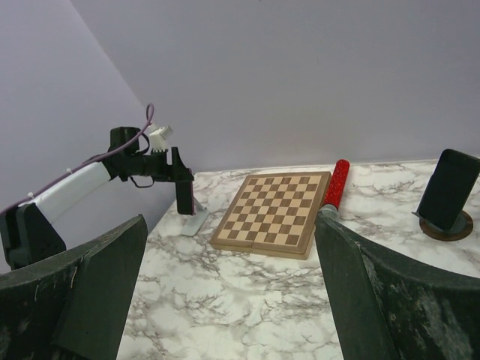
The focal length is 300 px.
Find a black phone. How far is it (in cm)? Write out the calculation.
Location: (454, 178)
Edge pixels: (432, 223), (465, 153)
Span in pixels = sqrt((465 - 432)^2 + (223 - 153)^2) = 77 px
Physical span: about 14.6 cm
Distance from the camera = focal length * physical span / span in pixels = 300 * 14.6 / 77 = 56.9 cm
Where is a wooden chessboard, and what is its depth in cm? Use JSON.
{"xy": [268, 219], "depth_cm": 80.6}
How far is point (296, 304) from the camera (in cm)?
61.6
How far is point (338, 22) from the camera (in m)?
0.642
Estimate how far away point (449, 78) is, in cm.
63.0
